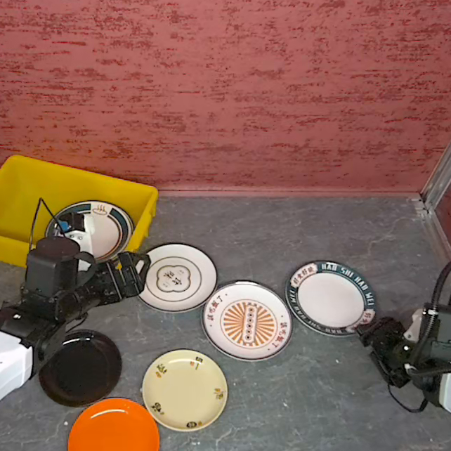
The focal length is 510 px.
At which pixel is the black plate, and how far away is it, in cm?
(80, 360), 93.3 cm
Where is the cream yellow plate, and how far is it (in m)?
(183, 389), 0.916 m
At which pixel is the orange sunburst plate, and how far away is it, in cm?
(244, 319), 101.9 cm
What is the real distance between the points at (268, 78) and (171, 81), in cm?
19.6
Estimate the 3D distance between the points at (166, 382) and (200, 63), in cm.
62.0
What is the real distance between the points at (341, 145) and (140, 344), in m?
0.65
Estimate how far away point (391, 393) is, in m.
0.81
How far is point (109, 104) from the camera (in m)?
1.08
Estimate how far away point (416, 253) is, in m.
1.15
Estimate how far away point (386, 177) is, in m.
1.25
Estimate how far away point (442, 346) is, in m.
0.74
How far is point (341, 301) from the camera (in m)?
1.07
